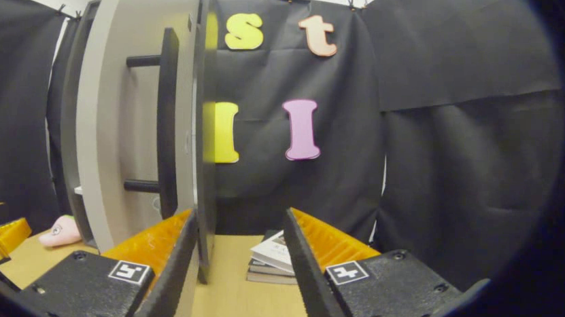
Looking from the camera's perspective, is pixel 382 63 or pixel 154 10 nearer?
pixel 154 10

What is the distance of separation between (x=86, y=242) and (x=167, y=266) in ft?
2.086

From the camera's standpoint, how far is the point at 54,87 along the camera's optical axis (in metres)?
0.532

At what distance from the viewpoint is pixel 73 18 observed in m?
0.489

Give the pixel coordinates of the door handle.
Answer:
[168,121]

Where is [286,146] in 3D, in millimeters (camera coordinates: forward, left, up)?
(926, -18, 58)

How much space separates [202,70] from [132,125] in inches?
13.18

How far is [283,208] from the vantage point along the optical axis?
0.954 metres

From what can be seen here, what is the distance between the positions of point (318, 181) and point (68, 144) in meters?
0.931

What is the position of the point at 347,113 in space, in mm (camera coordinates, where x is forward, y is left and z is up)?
(947, -301, 223)

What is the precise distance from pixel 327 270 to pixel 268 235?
735mm

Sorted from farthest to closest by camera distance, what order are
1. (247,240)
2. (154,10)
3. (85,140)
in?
(247,240) → (154,10) → (85,140)

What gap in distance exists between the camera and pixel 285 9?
89.8 cm

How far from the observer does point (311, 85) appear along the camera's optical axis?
0.923 m

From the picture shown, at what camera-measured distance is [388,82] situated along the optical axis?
0.860 metres

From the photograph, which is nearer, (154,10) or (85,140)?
(85,140)

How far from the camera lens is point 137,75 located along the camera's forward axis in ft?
0.411

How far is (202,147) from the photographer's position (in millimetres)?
425
